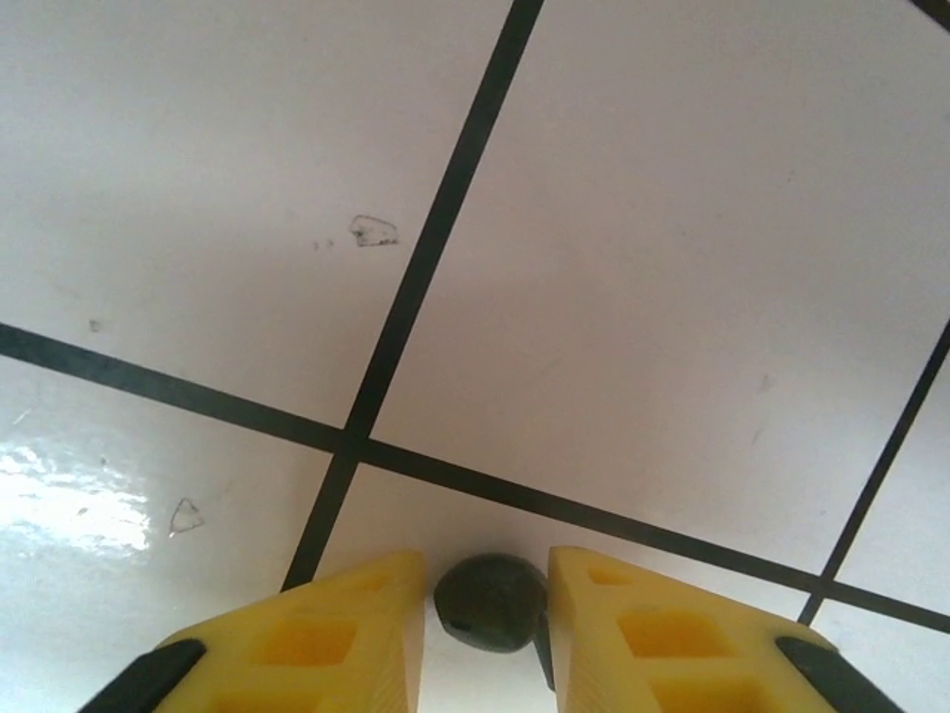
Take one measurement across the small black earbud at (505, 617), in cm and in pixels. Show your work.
True span ≈ 1.5 cm
Edges: (488, 651), (534, 564)
Apparent span = √((534 - 488)² + (651 - 564)²) = 98 px
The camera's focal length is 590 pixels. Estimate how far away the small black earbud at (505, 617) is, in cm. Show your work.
Distance from the camera = focal length × true span / apparent span = 590 × 1.5 / 98 = 9.0 cm
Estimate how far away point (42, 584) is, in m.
0.079
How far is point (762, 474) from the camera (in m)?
0.107
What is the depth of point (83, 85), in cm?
6.8
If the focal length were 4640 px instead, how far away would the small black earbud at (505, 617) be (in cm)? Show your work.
Distance from the camera = focal length × true span / apparent span = 4640 × 1.5 / 98 = 71.0 cm
